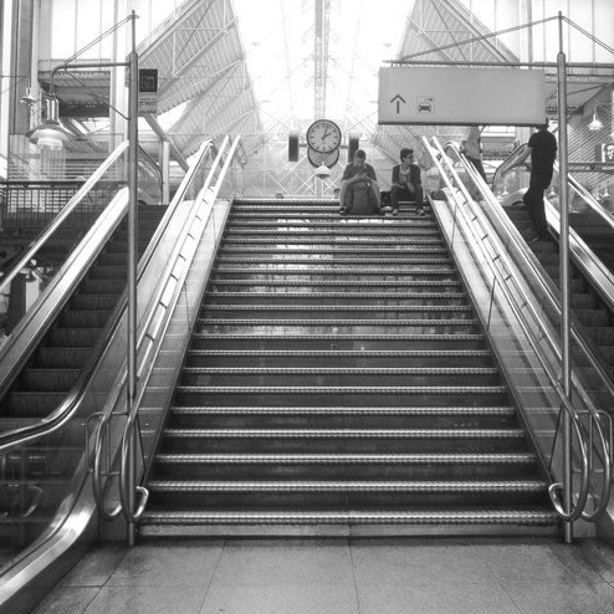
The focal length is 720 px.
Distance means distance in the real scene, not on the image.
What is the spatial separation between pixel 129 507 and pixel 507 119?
11.6ft

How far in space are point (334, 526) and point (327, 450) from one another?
793 mm

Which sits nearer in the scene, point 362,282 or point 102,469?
point 102,469

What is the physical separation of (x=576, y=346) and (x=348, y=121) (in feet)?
104

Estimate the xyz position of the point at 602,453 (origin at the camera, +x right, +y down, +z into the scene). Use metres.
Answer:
(1.71, 0.85, 4.16)

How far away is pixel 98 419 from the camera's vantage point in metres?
4.37

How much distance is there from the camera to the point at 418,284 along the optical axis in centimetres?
729

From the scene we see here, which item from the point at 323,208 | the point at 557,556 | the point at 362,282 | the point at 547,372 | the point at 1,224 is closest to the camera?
the point at 557,556

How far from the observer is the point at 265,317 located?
685cm

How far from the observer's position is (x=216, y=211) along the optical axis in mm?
8864

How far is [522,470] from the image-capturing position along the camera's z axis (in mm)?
4917

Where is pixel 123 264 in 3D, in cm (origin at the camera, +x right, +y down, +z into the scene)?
(-189, -44, 746)

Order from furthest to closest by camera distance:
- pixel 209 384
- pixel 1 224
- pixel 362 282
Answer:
pixel 1 224 > pixel 362 282 > pixel 209 384

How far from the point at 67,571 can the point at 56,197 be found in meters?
9.47

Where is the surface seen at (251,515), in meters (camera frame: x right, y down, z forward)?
(-0.35, 1.31, 4.52)

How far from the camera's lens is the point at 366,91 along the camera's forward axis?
94.1ft

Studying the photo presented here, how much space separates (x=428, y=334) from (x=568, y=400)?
2074 millimetres

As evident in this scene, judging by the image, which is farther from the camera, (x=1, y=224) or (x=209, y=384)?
(x=1, y=224)

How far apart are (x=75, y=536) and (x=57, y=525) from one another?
4.6 inches

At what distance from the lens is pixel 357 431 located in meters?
5.20

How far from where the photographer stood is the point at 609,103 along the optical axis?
19.3m

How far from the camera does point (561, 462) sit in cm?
468
